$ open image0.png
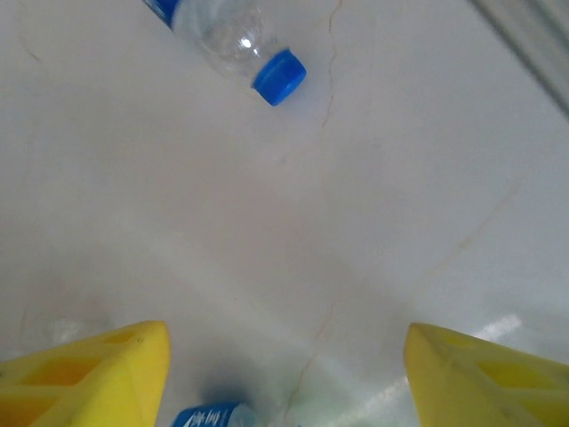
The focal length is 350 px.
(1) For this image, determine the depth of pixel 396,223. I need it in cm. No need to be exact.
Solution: 23cm
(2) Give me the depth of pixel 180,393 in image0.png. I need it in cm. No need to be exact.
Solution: 28cm
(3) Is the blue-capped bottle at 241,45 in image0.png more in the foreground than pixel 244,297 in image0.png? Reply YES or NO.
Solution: YES
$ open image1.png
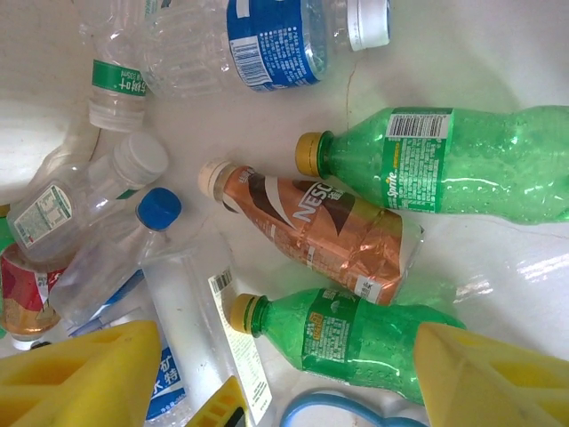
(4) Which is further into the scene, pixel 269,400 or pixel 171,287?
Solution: pixel 269,400
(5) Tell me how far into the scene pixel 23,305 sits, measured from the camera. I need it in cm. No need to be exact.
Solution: 34cm
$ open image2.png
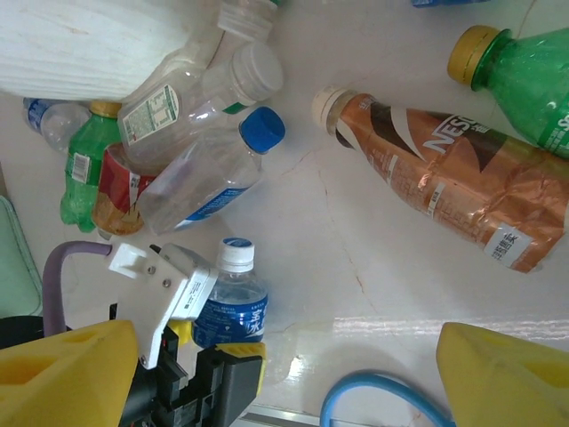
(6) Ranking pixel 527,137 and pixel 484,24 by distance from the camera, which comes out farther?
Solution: pixel 484,24
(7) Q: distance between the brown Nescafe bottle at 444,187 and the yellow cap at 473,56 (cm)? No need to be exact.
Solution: 7cm
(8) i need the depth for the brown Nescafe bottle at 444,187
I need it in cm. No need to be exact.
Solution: 17cm
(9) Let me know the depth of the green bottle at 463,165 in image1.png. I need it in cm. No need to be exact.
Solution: 17cm
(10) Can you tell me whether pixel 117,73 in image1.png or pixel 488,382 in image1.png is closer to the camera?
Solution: pixel 488,382 in image1.png
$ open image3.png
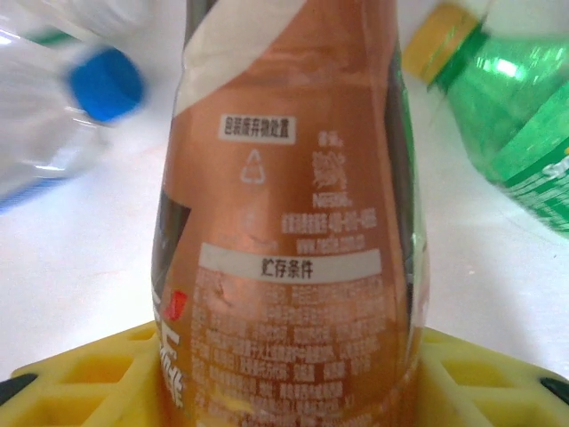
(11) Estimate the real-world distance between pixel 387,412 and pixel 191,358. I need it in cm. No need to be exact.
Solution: 4cm
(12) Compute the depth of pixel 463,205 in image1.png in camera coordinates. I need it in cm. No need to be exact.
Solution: 18cm
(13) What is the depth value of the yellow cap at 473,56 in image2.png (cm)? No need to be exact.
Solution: 18cm
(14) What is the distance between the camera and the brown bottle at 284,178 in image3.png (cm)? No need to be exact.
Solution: 6cm
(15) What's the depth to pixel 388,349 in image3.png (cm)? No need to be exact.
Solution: 6cm
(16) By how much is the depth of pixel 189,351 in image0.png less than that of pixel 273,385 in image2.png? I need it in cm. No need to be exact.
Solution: 6cm
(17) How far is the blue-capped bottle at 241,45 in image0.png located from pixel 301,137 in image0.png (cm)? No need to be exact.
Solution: 7cm
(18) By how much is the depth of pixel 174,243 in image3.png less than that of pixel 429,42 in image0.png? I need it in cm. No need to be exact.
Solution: 15cm
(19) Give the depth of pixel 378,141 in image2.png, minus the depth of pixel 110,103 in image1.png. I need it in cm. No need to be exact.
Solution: -6cm
